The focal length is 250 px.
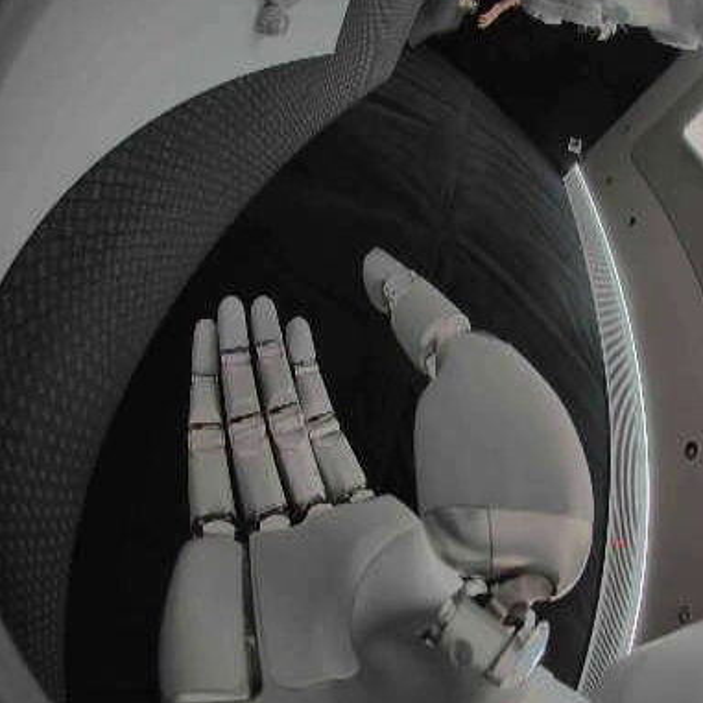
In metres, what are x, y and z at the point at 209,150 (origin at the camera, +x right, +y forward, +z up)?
(-0.120, 0.162, 0.131)

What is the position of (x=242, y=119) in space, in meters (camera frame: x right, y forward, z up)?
(-0.102, 0.177, 0.167)

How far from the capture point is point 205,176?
17.6 centimetres

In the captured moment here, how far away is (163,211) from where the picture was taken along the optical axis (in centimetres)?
14.8

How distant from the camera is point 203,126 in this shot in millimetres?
141

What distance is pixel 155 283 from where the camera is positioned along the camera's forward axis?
177 millimetres

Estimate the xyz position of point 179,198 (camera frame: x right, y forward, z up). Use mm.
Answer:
(-139, 159, 97)

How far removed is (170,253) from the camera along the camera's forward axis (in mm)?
181

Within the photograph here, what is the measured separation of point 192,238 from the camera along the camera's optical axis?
20.4 centimetres

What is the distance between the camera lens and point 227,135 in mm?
173

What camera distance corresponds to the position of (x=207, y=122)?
0.465 ft

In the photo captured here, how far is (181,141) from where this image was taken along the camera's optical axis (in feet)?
0.425
